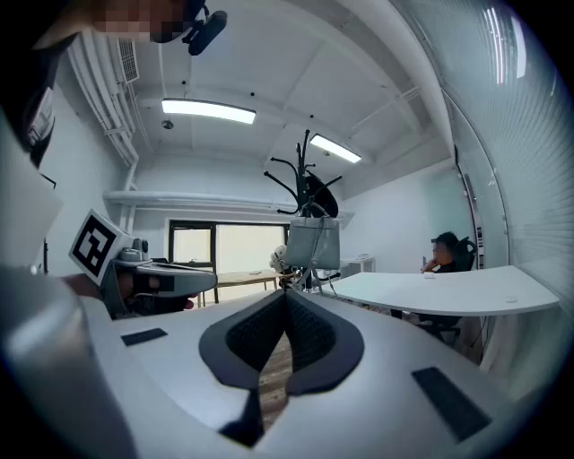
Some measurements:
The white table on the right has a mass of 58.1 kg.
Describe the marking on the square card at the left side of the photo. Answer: It has a blocky black-and-white pattern, like a fiducial marker, with a white border.
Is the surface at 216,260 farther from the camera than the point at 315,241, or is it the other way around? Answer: Comparing the point at 315,241 and the surface at 216,260, the more distant object is the surface at 216,260.
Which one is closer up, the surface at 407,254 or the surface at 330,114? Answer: Of the surface at 407,254 and the surface at 330,114, the lower depth value goes to the surface at 330,114.
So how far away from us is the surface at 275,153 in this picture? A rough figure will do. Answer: As far as I can tell, the surface at 275,153 is 2.7m from the camera.
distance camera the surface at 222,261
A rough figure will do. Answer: The camera sees the surface at 222,261 at a depth of 2.6m.
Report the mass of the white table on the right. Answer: 58.1 kg
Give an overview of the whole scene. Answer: A fisheye view shows a white-walled room with exposed pipes and bright rectangular ceiling lights. Dark gripper jaws are in the foreground, with a black coat stand beyond them and a white table to the right. A person sits at the right side, and part of another person is visible at the upper left.
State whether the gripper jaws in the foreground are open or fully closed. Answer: The gripper jaws are open, with a gap between them.
